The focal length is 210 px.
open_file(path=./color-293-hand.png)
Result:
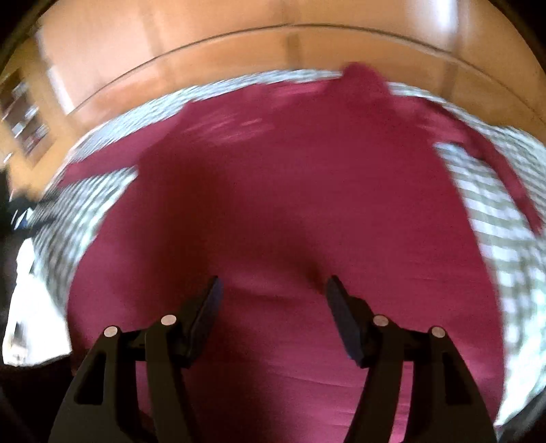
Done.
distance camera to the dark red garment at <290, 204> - 15.7 centimetres
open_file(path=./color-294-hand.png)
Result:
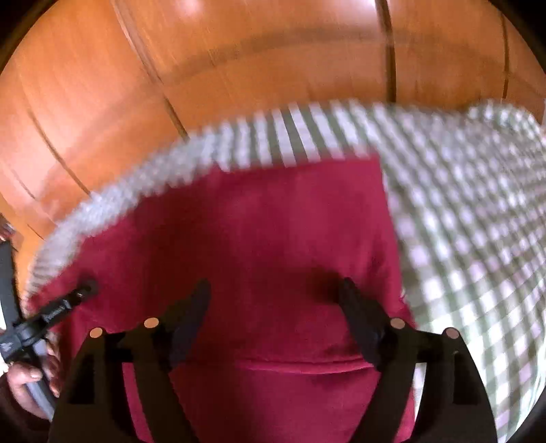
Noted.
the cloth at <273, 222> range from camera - 14.6 centimetres
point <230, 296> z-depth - 13.0 centimetres
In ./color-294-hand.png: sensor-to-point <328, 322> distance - 10.7 centimetres
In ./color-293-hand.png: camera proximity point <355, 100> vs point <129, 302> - Point <129, 302>
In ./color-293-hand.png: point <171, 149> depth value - 23.7 centimetres
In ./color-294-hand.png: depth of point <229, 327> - 11.9 centimetres
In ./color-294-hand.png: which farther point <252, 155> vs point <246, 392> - Point <252, 155>
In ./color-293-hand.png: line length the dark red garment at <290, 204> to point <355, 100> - 19.7 centimetres
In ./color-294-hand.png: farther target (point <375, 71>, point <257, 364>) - Point <375, 71>
